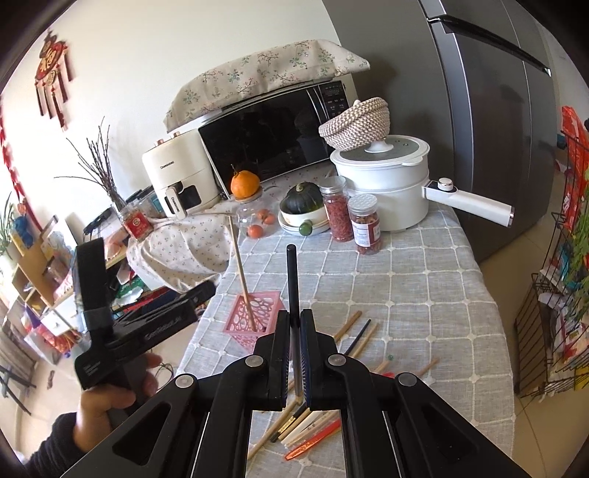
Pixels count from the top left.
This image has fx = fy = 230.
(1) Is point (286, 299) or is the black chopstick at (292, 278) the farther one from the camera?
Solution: Point (286, 299), I'd say.
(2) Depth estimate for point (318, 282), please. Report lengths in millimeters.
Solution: Close to 457 millimeters.
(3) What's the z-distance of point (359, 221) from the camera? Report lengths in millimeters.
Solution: Approximately 424 millimeters.
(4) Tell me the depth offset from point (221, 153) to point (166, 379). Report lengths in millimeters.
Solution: Around 133 millimeters, I think.
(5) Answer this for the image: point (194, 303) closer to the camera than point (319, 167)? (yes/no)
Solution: Yes.
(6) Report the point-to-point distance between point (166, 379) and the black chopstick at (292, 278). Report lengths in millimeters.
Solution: I'd say 923 millimeters.
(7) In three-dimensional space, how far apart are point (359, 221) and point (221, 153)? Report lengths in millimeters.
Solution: 440 millimeters
